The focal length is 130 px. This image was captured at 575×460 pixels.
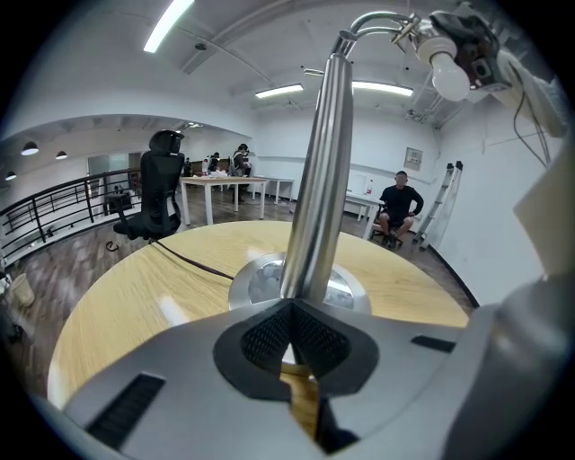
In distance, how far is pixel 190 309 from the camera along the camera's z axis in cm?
12.1

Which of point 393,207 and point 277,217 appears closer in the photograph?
point 393,207

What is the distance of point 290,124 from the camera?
368.1 cm

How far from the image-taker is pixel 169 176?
2.721ft

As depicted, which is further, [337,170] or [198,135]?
[198,135]

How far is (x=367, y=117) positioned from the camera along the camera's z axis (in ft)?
8.856

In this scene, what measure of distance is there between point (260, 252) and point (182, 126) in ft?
23.827

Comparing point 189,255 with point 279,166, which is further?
point 279,166

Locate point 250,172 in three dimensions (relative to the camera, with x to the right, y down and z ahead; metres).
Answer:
(-1.481, -2.214, 4.716)

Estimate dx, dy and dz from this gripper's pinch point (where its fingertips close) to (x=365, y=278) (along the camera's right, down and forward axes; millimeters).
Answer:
(119, 25, 95)

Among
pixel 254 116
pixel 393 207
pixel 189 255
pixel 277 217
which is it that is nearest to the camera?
pixel 189 255

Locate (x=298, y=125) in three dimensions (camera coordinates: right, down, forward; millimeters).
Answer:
(272, -3308, 3596)

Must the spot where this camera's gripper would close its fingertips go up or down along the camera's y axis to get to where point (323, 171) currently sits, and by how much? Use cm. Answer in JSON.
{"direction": "up", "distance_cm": 9.6}

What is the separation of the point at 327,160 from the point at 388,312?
20.0 centimetres

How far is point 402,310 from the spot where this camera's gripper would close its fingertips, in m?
0.165

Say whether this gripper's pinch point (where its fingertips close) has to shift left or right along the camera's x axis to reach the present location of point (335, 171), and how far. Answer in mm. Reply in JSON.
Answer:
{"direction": "right", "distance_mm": 24}

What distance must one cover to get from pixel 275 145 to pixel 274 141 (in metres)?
0.135

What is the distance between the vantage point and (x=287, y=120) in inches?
144.48

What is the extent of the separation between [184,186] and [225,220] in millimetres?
885

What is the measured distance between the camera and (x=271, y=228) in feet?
1.162

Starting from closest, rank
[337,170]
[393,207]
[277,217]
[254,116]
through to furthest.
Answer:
[337,170]
[393,207]
[277,217]
[254,116]

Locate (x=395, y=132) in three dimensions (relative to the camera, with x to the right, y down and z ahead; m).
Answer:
(2.752, -2.579, 2.525)

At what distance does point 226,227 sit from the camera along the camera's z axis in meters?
0.324

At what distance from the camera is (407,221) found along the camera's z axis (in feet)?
5.530

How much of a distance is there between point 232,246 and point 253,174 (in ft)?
17.591

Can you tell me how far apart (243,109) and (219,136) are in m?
2.088

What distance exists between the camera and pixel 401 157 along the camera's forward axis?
270.8 cm
